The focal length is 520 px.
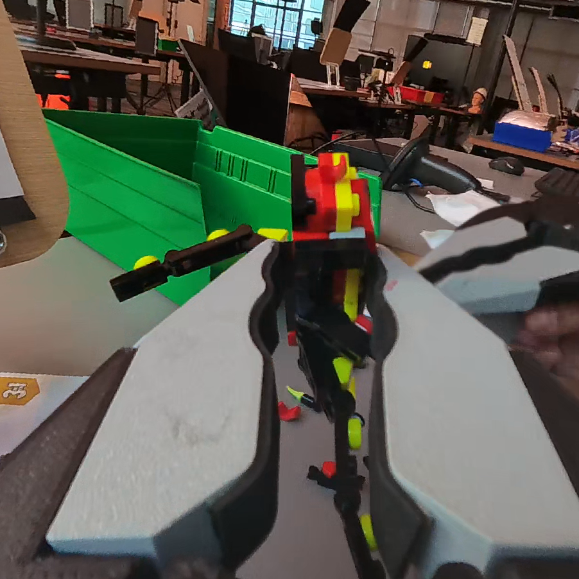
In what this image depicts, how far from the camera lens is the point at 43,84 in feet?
6.23

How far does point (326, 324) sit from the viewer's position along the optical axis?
12.9 cm

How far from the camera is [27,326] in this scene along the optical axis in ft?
1.14

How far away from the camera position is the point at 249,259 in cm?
12.2

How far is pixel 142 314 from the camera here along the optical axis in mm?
386

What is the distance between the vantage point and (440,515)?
0.07 meters

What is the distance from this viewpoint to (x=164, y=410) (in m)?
0.08
